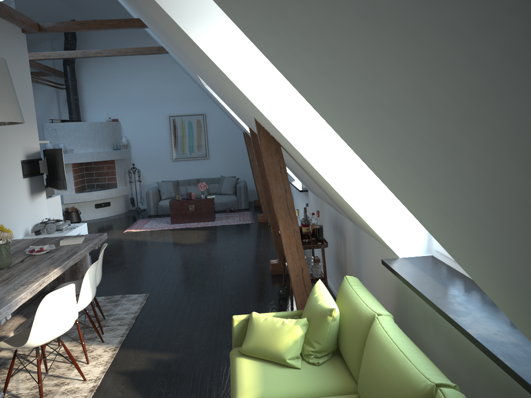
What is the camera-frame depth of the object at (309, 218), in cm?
463.4
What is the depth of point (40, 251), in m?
4.215
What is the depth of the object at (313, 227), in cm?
443.8
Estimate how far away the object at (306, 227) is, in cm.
433.0
